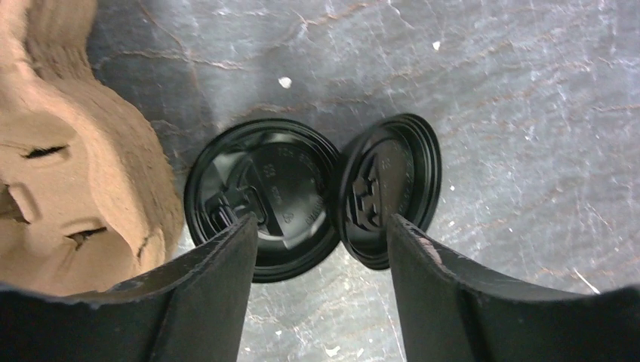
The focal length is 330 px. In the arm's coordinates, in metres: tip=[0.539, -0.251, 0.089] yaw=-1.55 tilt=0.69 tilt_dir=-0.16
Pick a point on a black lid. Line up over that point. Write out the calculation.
Black lid: at (263, 167)
Where the gripper would land: (309, 196)
Error right in the picture ≈ -0.027 m
Error up in the picture ≈ 0.019 m
Picture right, in the arm's axes = (cos(yaw), sin(yaw)) = (cos(-1.55), sin(-1.55)) = (0.021, -1.000)
Picture up, in the arm's axes = (-sin(yaw), cos(yaw)) = (1.000, 0.021)
Move = error right × picture right + error up × picture up = -0.027 × (0.021, -1.000) + 0.019 × (1.000, 0.021) = (0.018, 0.027) m
Target = tip + move = (0.539, -0.251) + (0.018, 0.027) = (0.557, -0.224) m
Distance to move = √(0.018² + 0.027²) = 0.032 m
Lined up before the move (within 0.02 m)? 0.032 ≥ 0.02, so no
